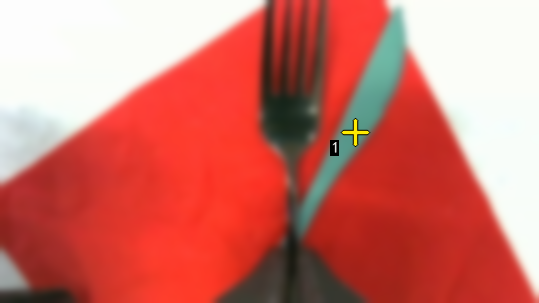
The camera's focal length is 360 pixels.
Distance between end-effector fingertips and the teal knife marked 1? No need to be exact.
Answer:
5 centimeters
